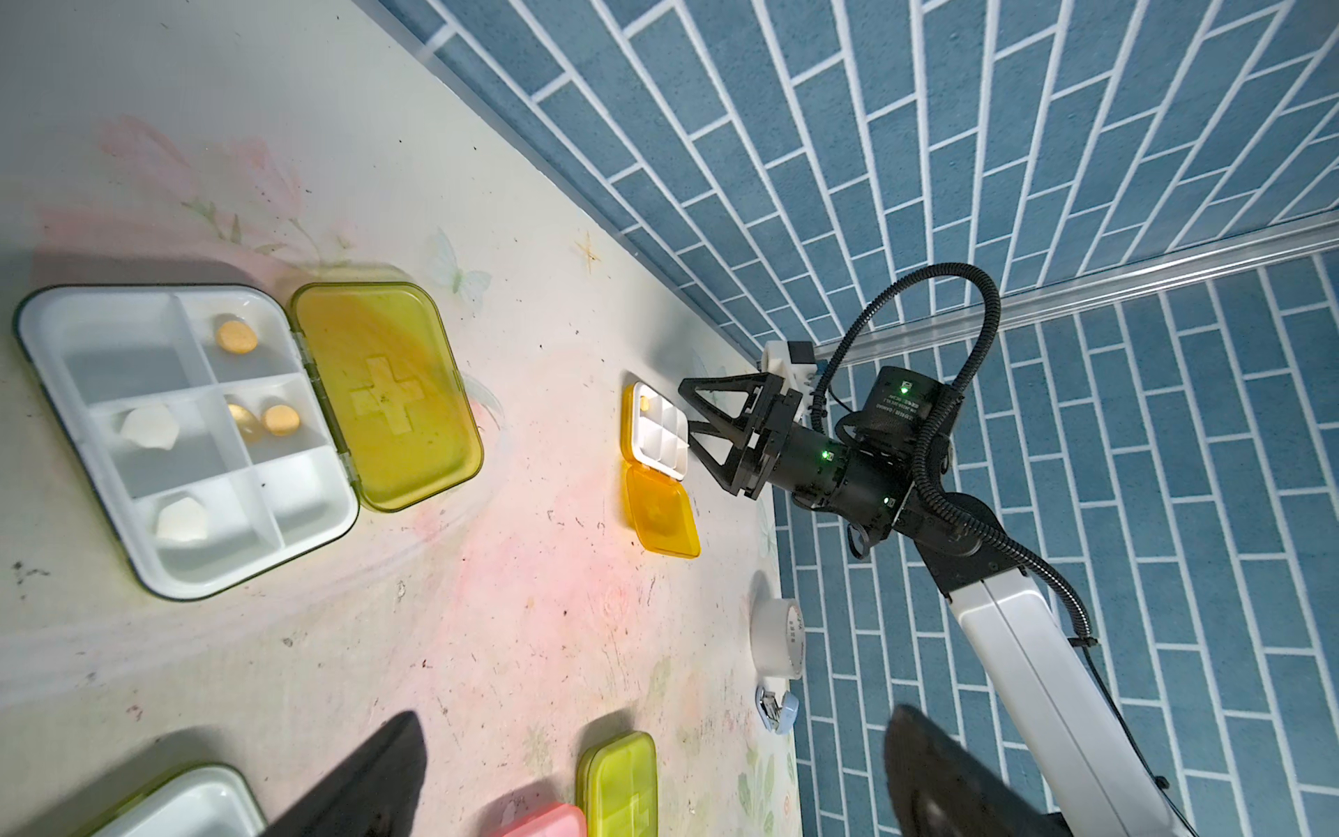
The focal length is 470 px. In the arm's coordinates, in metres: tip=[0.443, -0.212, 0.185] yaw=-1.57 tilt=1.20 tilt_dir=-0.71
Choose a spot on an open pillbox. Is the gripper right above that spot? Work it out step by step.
Open pillbox: at (144, 362)
Where the gripper would land: (266, 670)
Gap right in the image ≈ -0.058 m
Gap up in the image ≈ 0.094 m
Image right, in the arm's axes = (cos(yaw), sin(yaw)) = (cos(-1.57), sin(-1.57)) = (0.001, -1.000)
Image up, in the arm's axes = (-sin(yaw), cos(yaw)) = (1.000, 0.001)
Move = gap right × image right + gap up × image up = -0.058 × (0.001, -1.000) + 0.094 × (1.000, 0.001) = (0.094, 0.058) m
Goal = tip + move = (0.443, -0.212) + (0.094, 0.058) = (0.537, -0.154) m
Distance to move = √(0.094² + 0.058²) = 0.110 m
Lined up (within 0.02 m)? 0.110 ≥ 0.02, so no
